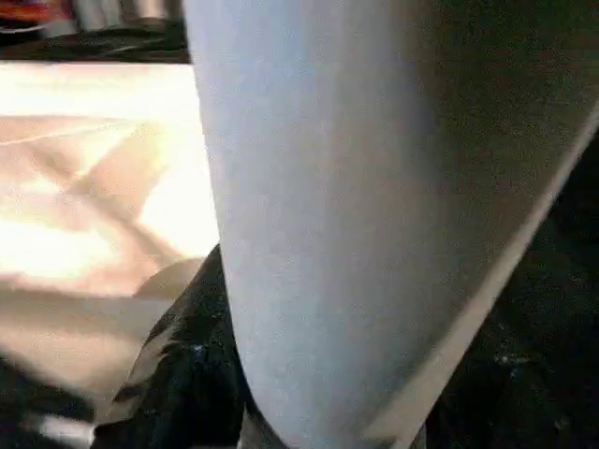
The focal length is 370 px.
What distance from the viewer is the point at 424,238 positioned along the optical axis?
1.86 inches

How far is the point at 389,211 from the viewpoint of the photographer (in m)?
0.046

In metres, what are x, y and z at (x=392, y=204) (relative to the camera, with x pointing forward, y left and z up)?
(0.045, -0.011, 0.003)

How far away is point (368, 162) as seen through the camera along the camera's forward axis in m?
0.043

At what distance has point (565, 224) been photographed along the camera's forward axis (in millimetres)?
238

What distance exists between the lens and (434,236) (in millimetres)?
47

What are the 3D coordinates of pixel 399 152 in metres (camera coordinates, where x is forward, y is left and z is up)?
(0.042, -0.011, 0.008)

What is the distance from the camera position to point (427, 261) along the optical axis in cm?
4.9

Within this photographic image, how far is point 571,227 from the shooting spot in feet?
0.775

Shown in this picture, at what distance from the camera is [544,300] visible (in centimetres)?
19.5
